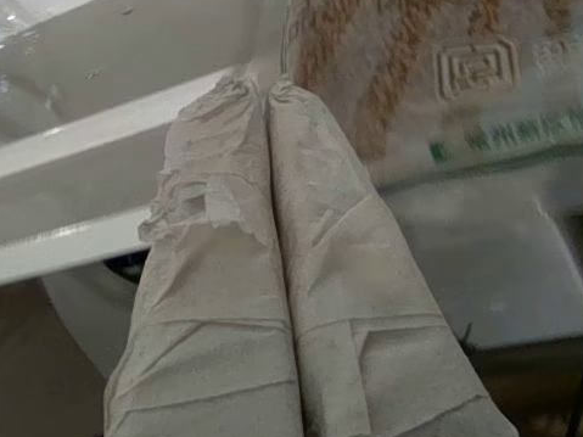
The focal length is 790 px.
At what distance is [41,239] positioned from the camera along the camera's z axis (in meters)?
0.310

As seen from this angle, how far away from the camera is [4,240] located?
0.325 metres

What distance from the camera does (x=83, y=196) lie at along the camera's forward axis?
31.6 cm

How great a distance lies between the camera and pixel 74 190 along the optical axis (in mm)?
322

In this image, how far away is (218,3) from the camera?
0.397 metres

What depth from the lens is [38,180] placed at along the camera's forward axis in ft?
1.120
